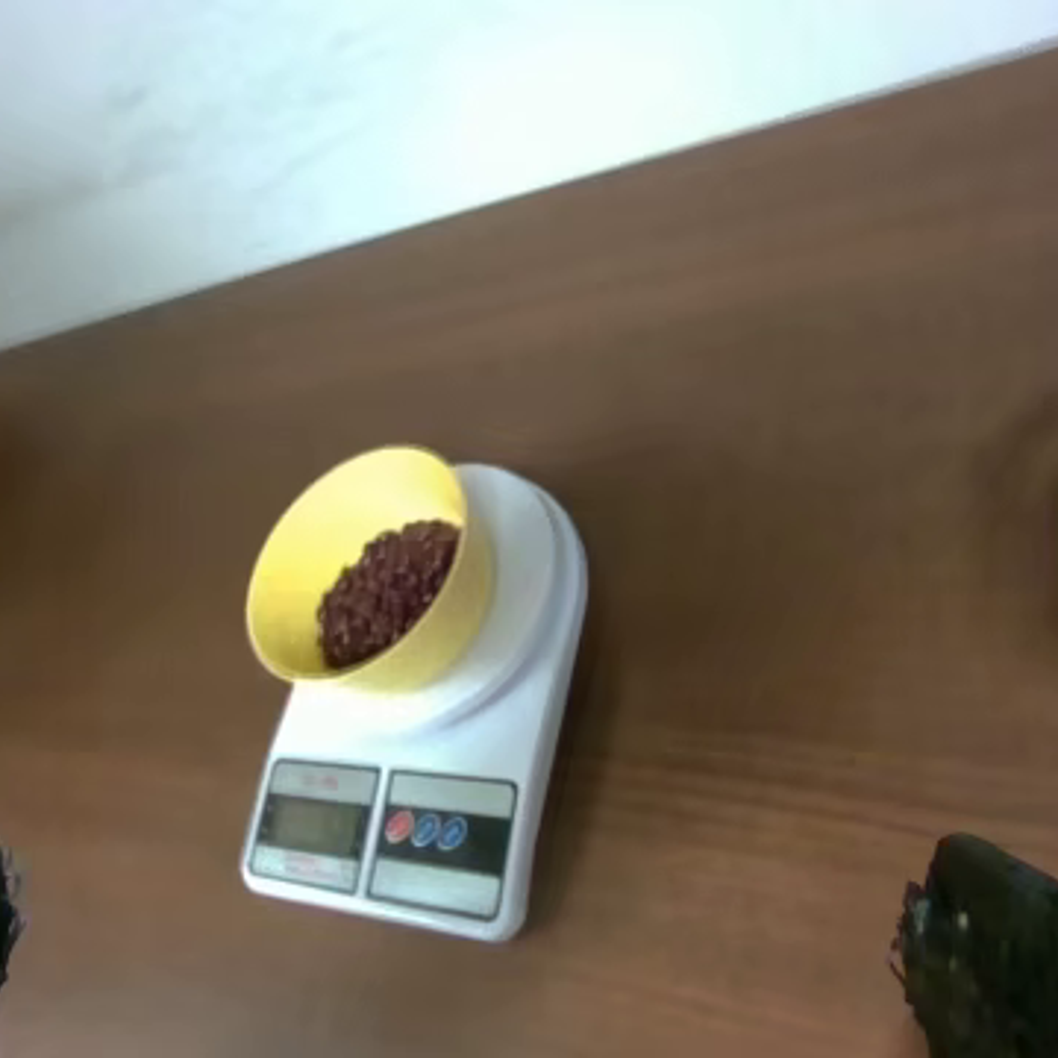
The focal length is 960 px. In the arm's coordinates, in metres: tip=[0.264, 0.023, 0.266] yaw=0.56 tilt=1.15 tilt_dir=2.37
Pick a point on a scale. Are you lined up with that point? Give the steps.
Scale: pixel (398, 812)
Where the gripper would land if lowered vertically: below the image
Gap right in the image ~ -0.181 m
Gap up in the image ~ 0.130 m
Image right, in the arm's axes = (cos(yaw), sin(yaw)) = (cos(0.56), sin(0.56)) = (0.847, 0.531)
Image up, in the arm's axes = (-sin(yaw), cos(yaw)) = (-0.531, 0.847)
Move = gap right * image right + gap up * image up = -0.181 * (0.847, 0.531) + 0.130 * (-0.531, 0.847) = (-0.222, 0.014) m
Goal = tip + move = (0.264, 0.023) + (-0.222, 0.014) = (0.042, 0.037) m
Length of the move = sqrt((-0.222)**2 + 0.014**2) = 0.222 m
Lined up (within 0.02 m)? 0.222 >= 0.02, so no
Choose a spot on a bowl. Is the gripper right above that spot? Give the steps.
Bowl: pixel (392, 489)
Where the gripper would land if lowered vertically: below the image
Gap right in the image ~ -0.161 m
Gap up in the image ~ 0.271 m
Image right, in the arm's axes = (cos(yaw), sin(yaw)) = (cos(0.56), sin(0.56)) = (0.847, 0.531)
Image up, in the arm's axes = (-sin(yaw), cos(yaw)) = (-0.531, 0.847)
Move = gap right * image right + gap up * image up = -0.161 * (0.847, 0.531) + 0.271 * (-0.531, 0.847) = (-0.280, 0.144) m
Goal = tip + move = (0.264, 0.023) + (-0.280, 0.144) = (-0.016, 0.167) m
Length of the move = sqrt((-0.280)**2 + 0.144**2) = 0.315 m
Lined up (within 0.02 m)? 0.315 >= 0.02, so no
